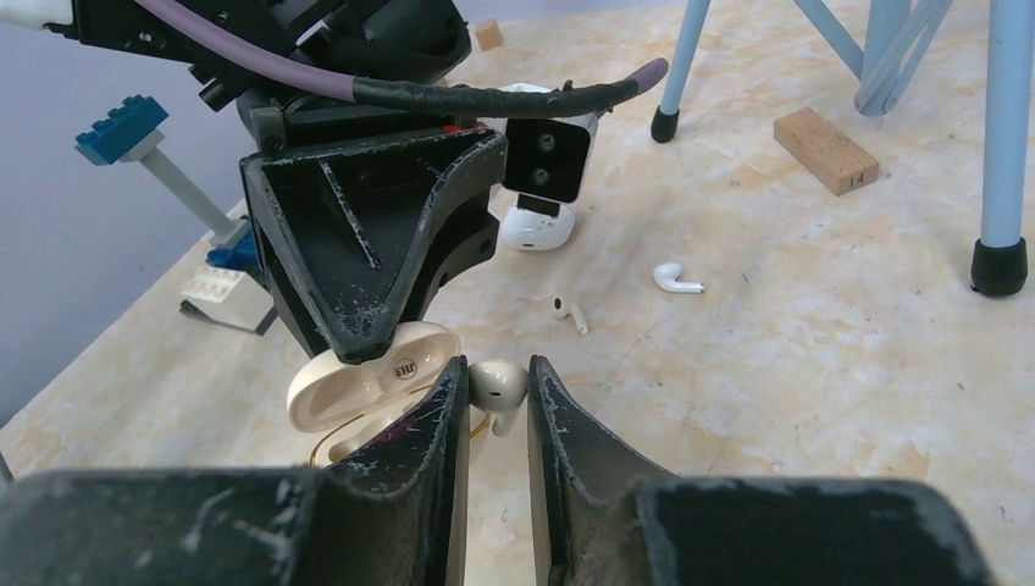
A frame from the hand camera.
For the wooden block at pixel (835, 159), the width is 3.0 centimeters.
Straight-line distance, the tiny white earbud at pixel (565, 308) to the wooden block at pixel (835, 159): 19.1 centimeters.
